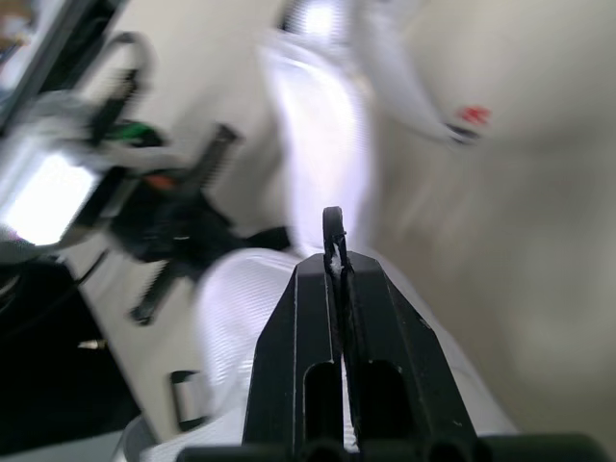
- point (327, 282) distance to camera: 7.9 centimeters
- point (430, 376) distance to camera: 6.2 centimeters
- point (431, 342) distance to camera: 6.8 centimeters
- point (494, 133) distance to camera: 16.8 centimeters
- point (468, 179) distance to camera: 16.8 centimeters
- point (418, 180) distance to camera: 18.1 centimeters
